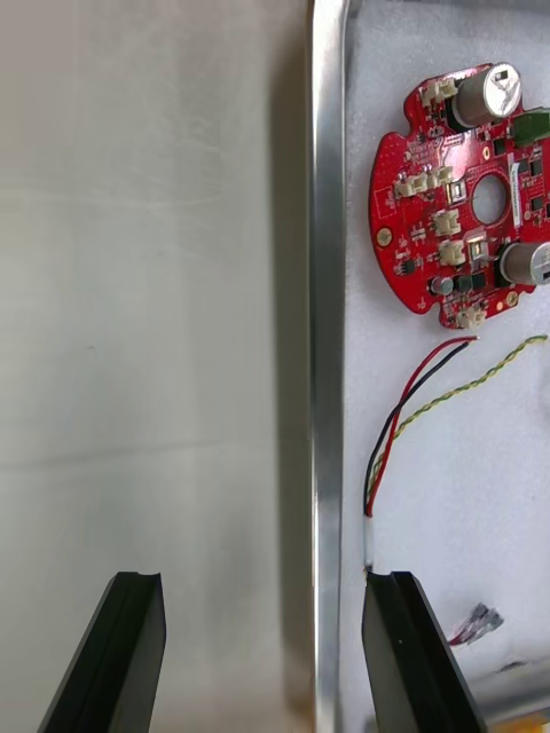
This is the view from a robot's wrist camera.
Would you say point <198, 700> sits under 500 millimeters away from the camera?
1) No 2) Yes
2)
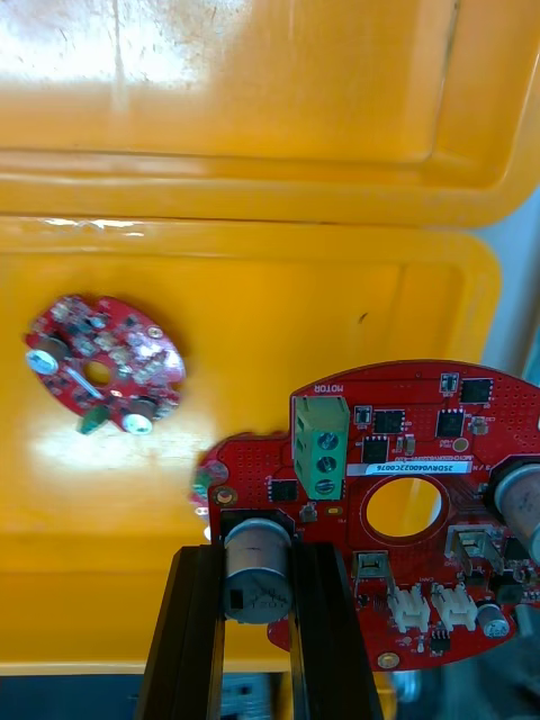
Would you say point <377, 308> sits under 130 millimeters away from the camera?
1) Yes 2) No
2)
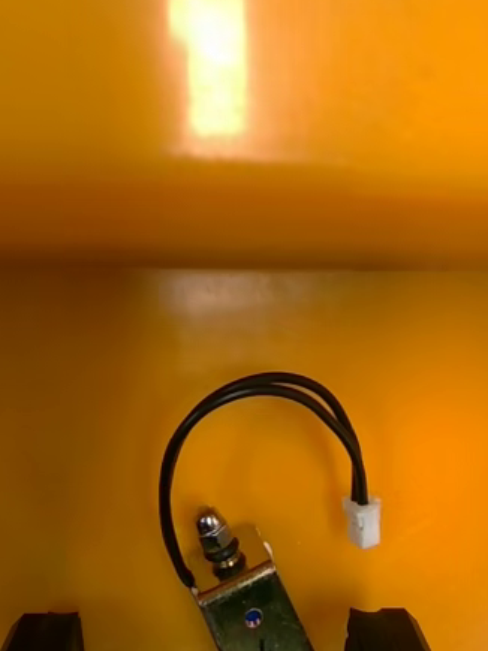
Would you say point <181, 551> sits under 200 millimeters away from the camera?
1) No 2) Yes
2)
